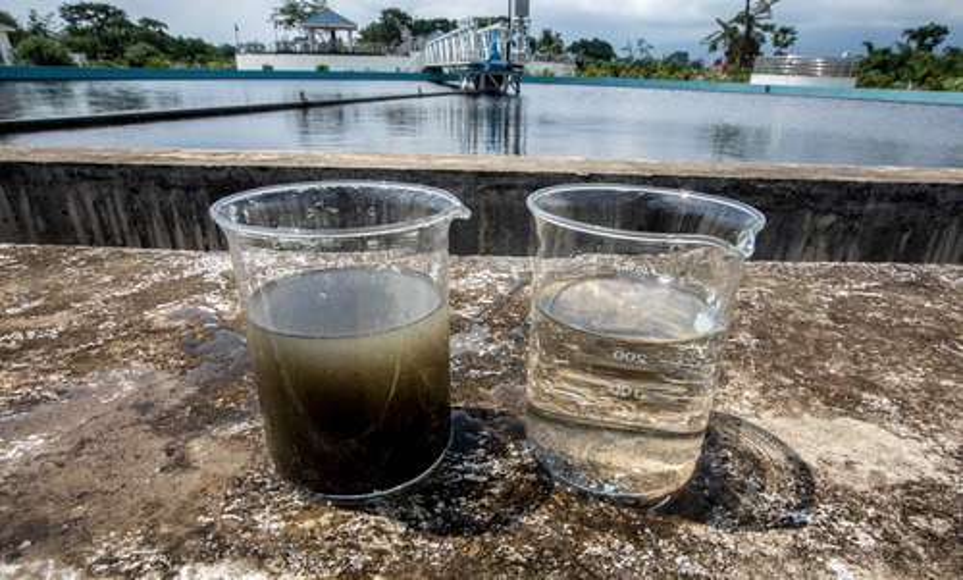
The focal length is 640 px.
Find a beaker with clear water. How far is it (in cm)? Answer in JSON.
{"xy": [630, 332], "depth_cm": 25.7}
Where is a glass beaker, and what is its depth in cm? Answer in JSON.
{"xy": [345, 328], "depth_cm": 23.6}
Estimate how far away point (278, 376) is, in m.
0.241
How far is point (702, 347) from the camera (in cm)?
24.9
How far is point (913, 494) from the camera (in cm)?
27.0
